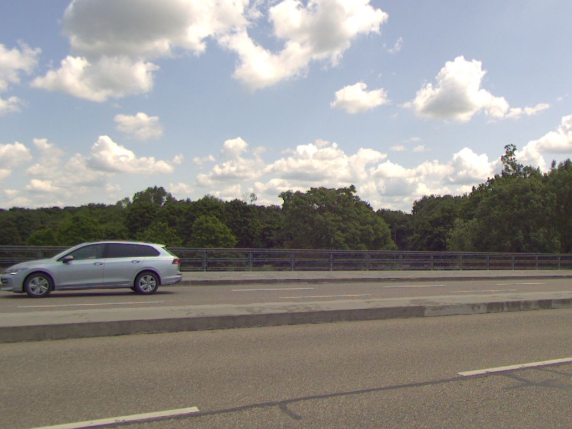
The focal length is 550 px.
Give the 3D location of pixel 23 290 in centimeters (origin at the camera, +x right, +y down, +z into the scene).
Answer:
(-681, 192, 1477)

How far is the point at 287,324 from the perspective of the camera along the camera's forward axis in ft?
26.9

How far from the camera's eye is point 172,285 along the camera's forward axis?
1691 centimetres

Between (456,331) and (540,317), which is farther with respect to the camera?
(540,317)

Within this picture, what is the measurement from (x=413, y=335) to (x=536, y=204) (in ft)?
111

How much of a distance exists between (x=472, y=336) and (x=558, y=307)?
4277mm

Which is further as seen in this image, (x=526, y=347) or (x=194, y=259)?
(x=194, y=259)

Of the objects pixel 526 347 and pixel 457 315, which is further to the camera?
pixel 457 315

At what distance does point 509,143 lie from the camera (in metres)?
61.0

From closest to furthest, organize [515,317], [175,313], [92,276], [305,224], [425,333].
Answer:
[425,333], [175,313], [515,317], [92,276], [305,224]

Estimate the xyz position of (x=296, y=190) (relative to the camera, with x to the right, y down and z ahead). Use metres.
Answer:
(1.52, -3.13, 77.05)

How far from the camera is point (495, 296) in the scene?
10985 millimetres

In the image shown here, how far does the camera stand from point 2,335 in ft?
23.3

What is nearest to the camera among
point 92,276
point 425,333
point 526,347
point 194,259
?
point 526,347

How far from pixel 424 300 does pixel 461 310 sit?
0.72 m

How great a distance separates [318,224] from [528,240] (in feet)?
125

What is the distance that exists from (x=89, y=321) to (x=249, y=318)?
229cm

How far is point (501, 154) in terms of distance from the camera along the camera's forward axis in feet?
204

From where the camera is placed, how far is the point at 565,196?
142 feet

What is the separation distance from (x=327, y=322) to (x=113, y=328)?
10.3ft

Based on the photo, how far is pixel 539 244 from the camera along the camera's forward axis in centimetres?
3696

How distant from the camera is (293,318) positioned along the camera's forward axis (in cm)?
875

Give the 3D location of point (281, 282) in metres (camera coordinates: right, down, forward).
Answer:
(-0.12, 2.21, 18.36)
